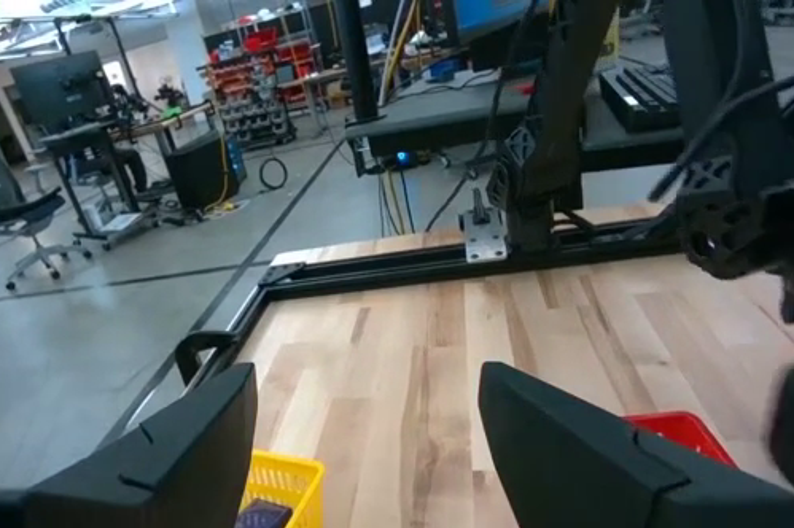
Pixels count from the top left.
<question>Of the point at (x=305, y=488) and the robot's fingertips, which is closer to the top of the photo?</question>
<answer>The robot's fingertips</answer>
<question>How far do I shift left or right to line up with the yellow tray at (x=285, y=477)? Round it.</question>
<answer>Left by 4 cm</answer>
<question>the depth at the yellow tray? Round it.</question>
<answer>Approx. 37 cm</answer>
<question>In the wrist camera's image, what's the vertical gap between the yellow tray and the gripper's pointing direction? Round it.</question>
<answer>Down by 20 cm</answer>
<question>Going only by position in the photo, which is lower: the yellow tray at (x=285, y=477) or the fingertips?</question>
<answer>The yellow tray at (x=285, y=477)</answer>
